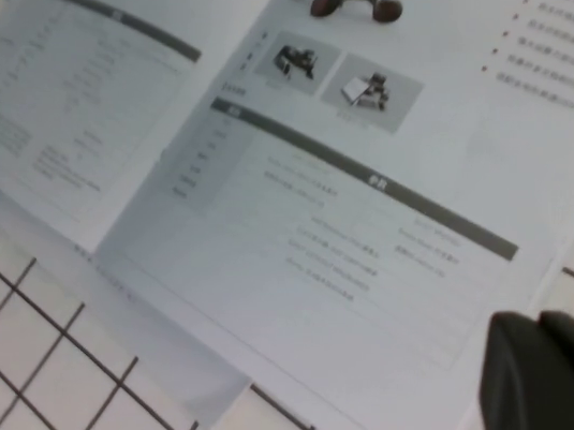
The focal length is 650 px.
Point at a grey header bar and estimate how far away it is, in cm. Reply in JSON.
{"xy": [473, 232], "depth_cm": 29.2}
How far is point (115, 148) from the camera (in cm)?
37.5
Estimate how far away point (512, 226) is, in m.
0.29
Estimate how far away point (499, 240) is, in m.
0.29
